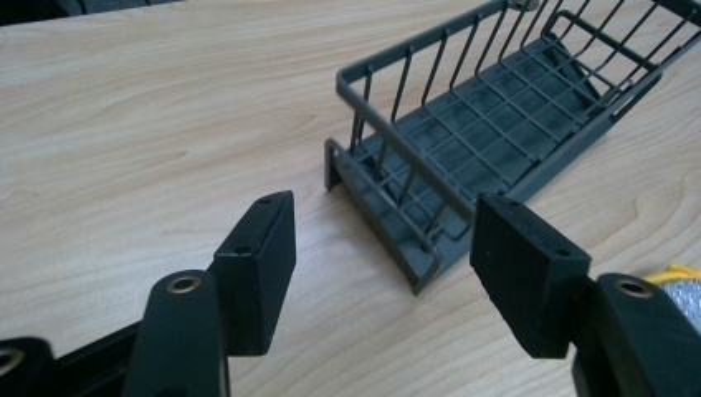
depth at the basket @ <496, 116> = 27.8 centimeters
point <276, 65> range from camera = 30.8 centimeters
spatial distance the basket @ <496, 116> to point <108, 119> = 29.3 centimeters
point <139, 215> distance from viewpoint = 22.9 centimeters
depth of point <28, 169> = 23.7 centimeters
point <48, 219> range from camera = 22.1 centimeters
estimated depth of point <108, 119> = 26.3 centimeters
